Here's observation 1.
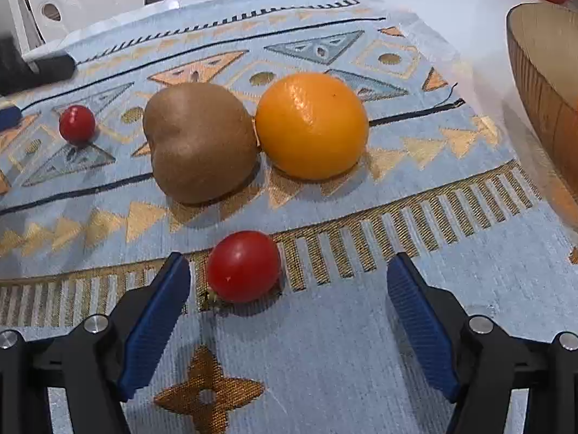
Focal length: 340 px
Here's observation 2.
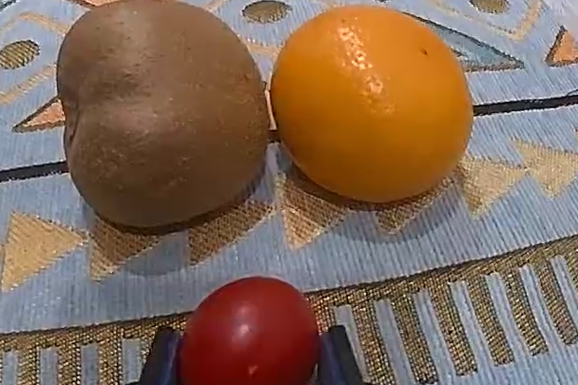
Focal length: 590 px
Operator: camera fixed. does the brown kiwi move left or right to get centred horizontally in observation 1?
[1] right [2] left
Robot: 1
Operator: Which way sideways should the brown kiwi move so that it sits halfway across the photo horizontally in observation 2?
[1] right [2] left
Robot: 1
